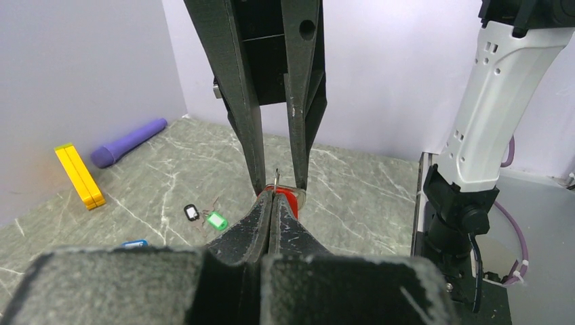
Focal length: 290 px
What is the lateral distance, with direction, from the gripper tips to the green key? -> 125 mm left
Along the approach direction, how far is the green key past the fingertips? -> 178 mm
